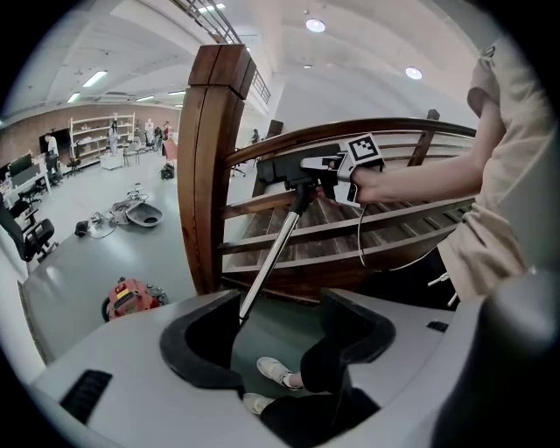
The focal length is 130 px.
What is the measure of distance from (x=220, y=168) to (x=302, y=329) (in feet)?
3.690

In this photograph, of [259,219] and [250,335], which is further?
[259,219]

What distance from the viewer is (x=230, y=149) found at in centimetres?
42.7

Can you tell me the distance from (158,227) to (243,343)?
4.756 ft

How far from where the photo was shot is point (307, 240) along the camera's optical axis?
0.555 m

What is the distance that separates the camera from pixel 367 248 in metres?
0.712

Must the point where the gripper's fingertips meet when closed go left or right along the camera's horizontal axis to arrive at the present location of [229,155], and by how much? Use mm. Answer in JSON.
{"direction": "left", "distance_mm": 172}

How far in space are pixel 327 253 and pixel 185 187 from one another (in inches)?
34.44

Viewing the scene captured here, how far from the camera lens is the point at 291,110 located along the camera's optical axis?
131.9cm

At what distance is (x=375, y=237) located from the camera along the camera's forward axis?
765mm

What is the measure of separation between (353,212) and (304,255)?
654 mm

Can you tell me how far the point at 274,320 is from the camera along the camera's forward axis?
2.811 ft

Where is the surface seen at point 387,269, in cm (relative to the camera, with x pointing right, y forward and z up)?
(73.4, 73.0, -29.3)

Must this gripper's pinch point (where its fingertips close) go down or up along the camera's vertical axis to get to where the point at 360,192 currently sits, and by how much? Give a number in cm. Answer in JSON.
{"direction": "up", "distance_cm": 12.9}

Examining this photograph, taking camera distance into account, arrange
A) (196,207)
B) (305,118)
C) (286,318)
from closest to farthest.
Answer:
(196,207) → (286,318) → (305,118)

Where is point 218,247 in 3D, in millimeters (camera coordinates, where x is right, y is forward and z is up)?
(-318, 658, -112)

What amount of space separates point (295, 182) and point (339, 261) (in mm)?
594

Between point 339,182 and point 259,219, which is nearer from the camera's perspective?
point 339,182

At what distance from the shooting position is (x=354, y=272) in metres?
0.771

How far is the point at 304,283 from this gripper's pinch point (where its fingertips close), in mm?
857

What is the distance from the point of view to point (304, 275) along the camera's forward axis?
2.703 feet

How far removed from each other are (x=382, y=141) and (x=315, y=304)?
2.078 meters

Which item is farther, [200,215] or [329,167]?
[200,215]

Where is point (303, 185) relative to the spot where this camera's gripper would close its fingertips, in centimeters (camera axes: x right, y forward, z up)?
(5.8, 23.8, 16.4)

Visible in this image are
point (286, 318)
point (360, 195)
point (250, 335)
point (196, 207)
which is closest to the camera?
point (360, 195)

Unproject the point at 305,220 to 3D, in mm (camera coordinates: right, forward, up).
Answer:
(271, 1313, 49)

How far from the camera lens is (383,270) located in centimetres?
73.5
